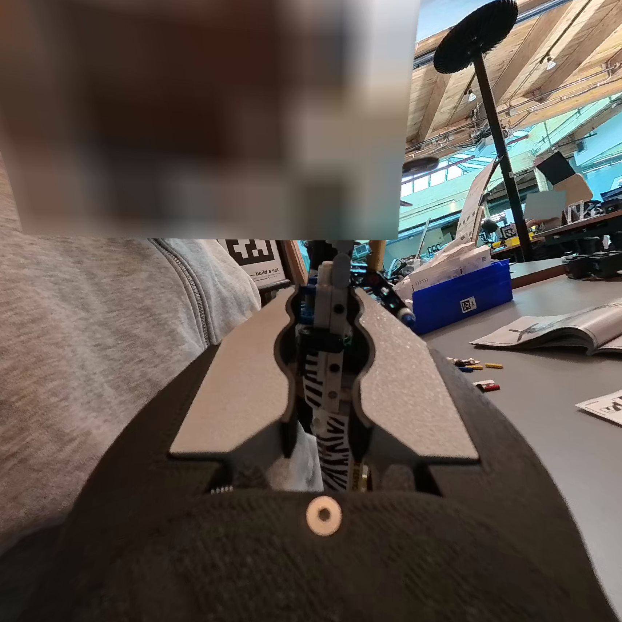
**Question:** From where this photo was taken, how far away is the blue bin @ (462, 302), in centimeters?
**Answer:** 67.8 cm.

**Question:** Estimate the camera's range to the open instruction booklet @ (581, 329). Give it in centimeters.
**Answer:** 31.9 cm.

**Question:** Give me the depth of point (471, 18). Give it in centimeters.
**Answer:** 138.1 cm.

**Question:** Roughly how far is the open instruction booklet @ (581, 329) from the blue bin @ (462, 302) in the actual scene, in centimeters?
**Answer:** 36.5 cm.

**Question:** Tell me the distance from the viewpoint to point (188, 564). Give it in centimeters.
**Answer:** 4.5 cm.

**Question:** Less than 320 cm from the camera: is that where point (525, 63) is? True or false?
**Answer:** False.

